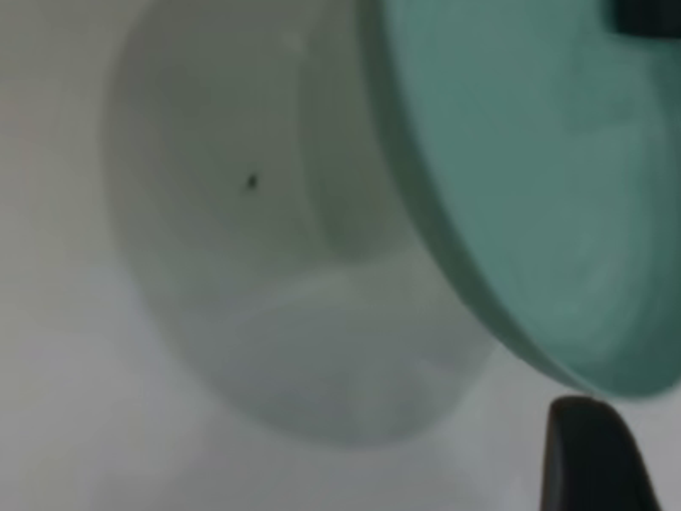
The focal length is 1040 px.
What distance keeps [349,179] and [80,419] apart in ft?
0.511

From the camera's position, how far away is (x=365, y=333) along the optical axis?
1.359 feet

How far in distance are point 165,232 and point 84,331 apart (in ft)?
0.161

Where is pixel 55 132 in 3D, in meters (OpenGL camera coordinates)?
(-0.097, 0.042, -0.359)

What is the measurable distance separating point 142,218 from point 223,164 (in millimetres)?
44

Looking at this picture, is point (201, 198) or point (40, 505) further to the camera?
point (201, 198)

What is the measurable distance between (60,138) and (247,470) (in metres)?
0.132

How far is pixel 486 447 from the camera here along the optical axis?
0.436 metres

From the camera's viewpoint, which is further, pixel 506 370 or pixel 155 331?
pixel 506 370

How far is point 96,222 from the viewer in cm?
35.8

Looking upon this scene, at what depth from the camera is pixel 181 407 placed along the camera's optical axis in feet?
1.169

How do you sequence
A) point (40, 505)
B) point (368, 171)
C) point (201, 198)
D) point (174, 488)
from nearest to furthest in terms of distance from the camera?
point (40, 505) < point (174, 488) < point (201, 198) < point (368, 171)

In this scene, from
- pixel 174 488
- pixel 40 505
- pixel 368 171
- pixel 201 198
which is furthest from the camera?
pixel 368 171

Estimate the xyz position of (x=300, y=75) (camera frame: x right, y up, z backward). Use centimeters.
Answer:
(-1.7, 7.5, -43.5)

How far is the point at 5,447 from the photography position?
1.043 feet

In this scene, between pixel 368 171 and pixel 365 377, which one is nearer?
pixel 365 377

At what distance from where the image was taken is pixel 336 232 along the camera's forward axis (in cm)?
42.0

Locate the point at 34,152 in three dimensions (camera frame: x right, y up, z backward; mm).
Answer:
(-102, 35, -352)

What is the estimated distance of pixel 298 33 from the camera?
17.37 inches

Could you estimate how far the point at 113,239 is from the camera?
359mm

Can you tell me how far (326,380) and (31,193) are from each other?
0.419 feet

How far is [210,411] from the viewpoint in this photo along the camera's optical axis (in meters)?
0.363

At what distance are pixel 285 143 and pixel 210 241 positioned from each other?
0.193 feet
